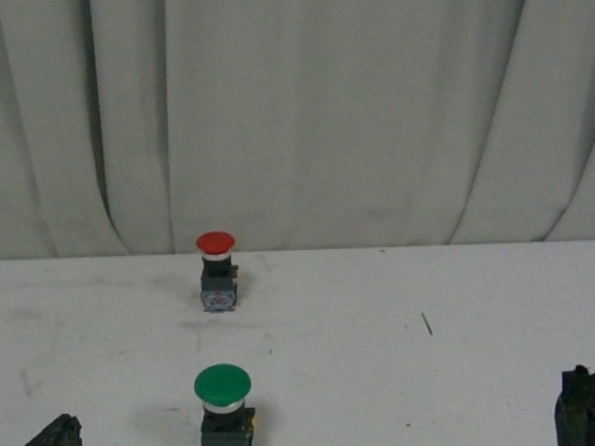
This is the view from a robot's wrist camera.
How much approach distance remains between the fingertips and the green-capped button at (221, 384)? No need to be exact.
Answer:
roughly 23 centimeters
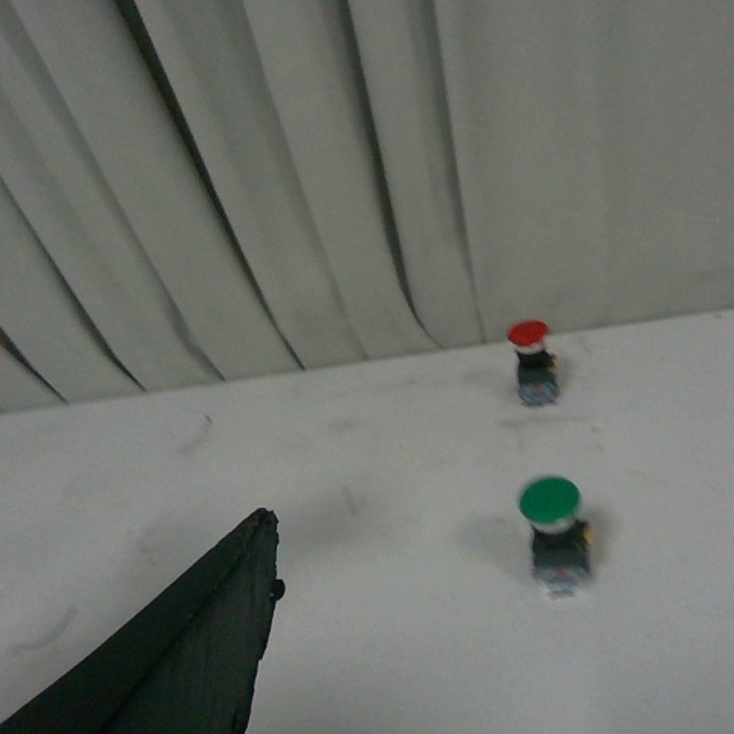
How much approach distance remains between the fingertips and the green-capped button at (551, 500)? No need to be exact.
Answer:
roughly 21 centimeters
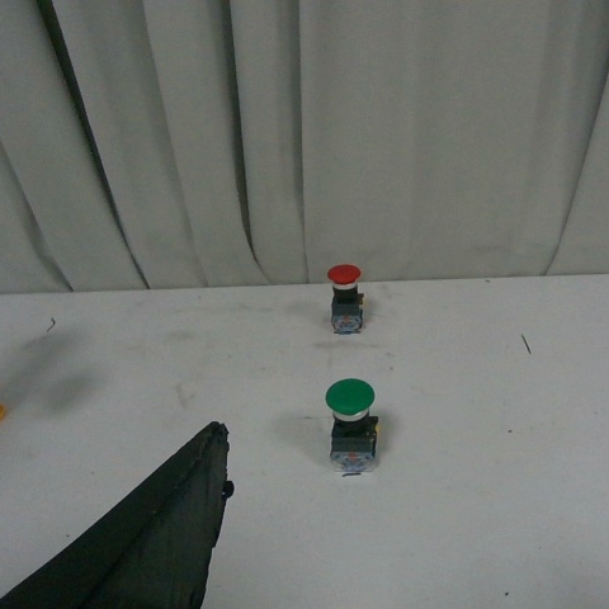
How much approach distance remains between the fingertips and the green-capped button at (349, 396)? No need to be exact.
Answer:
roughly 23 centimeters
